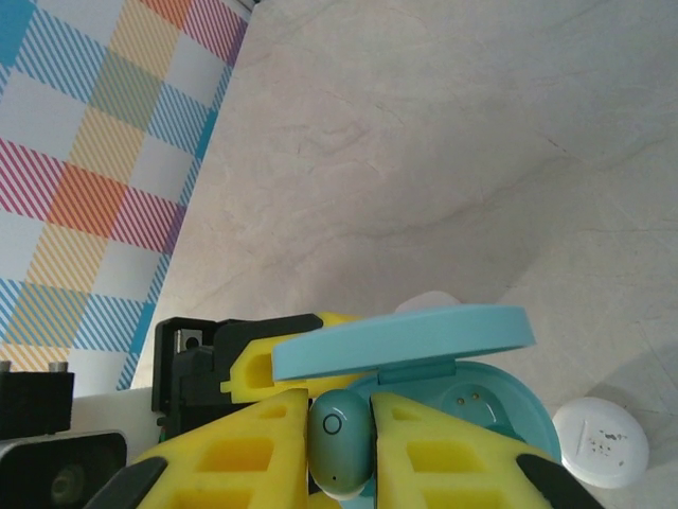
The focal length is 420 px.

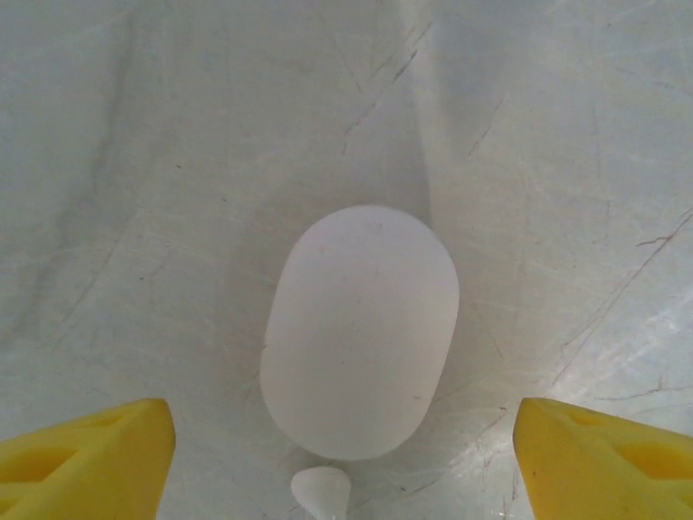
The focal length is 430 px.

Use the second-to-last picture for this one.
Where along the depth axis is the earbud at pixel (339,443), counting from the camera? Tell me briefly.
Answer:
Close to 8.3 cm.
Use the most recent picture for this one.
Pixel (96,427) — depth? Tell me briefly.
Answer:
About 7.5 cm.
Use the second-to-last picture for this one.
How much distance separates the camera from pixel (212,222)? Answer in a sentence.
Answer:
It's about 59.9 cm away.
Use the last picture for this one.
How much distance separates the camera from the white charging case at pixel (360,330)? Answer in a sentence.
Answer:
The white charging case at pixel (360,330) sits about 9.2 cm away.
